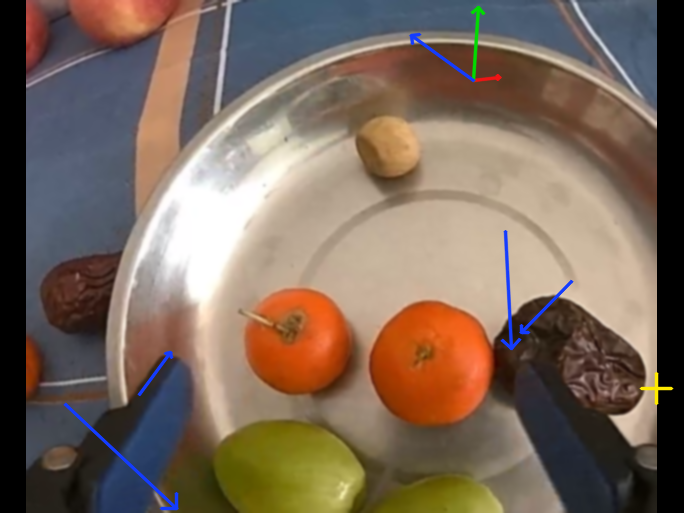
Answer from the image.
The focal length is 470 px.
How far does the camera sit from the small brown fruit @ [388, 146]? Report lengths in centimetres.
17.5 centimeters
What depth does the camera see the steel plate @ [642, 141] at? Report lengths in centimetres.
14.8 centimeters
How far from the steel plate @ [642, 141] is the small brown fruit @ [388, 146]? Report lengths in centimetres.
10.2 centimeters
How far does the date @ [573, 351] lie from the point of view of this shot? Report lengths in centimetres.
12.2 centimeters
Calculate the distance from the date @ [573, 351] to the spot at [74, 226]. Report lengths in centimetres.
22.8 centimeters
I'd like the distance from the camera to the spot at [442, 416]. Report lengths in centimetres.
13.0 centimeters
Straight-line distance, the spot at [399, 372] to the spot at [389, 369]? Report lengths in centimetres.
0.4 centimeters
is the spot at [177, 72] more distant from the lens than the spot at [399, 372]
yes
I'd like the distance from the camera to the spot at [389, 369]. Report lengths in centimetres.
13.5 centimeters
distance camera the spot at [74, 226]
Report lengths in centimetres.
21.2 centimeters
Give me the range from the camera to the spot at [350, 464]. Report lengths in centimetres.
13.2 centimeters
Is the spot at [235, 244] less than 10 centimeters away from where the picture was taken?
no
